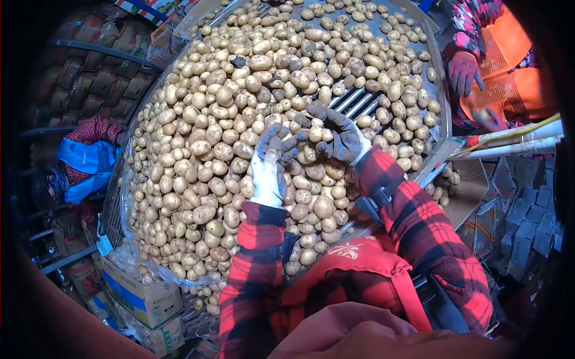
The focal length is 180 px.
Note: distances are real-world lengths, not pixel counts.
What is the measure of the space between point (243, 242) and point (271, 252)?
61mm

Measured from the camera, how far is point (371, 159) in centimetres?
35.1

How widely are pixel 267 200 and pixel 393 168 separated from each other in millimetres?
264

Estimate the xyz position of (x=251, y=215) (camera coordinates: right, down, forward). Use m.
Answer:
(-0.067, 0.055, 0.322)

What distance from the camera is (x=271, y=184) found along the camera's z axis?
32.8 centimetres

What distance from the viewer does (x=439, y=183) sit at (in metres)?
0.589

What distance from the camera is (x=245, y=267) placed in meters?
0.322

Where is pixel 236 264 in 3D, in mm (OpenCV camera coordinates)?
(-107, 163, 342)

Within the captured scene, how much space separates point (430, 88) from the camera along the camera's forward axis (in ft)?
1.414

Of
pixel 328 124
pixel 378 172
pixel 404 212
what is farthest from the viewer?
pixel 328 124

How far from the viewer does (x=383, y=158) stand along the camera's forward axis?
0.342m

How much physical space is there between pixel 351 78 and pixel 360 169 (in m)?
0.297

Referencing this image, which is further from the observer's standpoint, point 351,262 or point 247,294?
point 247,294

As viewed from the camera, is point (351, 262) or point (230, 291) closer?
point (351, 262)

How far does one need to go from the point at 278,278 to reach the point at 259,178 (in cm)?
21.8

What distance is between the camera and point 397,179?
1.093ft

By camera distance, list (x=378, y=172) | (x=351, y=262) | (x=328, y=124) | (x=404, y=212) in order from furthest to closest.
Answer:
(x=328, y=124) → (x=378, y=172) → (x=404, y=212) → (x=351, y=262)

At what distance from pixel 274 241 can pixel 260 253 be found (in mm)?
38

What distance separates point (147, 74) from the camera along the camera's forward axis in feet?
4.234

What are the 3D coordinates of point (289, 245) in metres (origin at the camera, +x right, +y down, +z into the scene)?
(0.002, 0.135, 0.396)

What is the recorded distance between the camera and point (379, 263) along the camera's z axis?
0.229 meters

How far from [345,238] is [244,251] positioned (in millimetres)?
325
